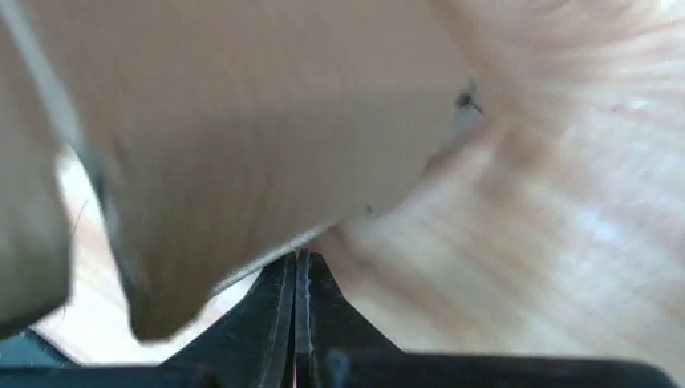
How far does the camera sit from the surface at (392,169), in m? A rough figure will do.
About 0.13 meters.
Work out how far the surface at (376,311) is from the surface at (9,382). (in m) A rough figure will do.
About 0.12 meters.
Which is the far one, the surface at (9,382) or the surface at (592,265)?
The surface at (592,265).
